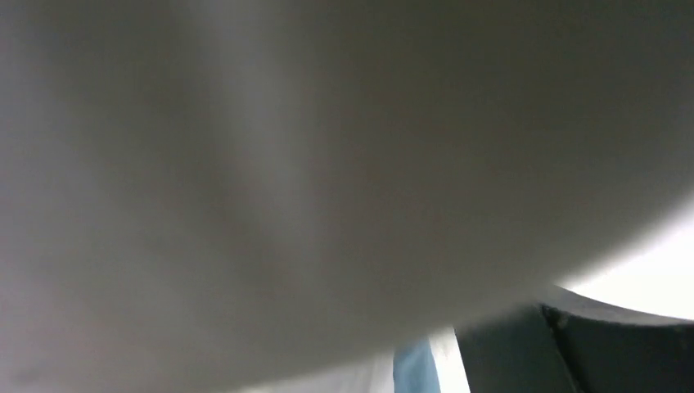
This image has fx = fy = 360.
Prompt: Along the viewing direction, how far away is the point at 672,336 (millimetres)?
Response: ~44 millimetres

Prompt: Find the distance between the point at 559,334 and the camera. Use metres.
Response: ~0.066 metres

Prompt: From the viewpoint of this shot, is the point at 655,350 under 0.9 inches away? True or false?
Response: False

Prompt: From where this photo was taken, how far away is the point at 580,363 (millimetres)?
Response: ~60 millimetres

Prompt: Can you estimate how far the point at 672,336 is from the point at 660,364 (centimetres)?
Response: ~0.7 centimetres

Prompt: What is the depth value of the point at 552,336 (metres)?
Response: ~0.068 metres

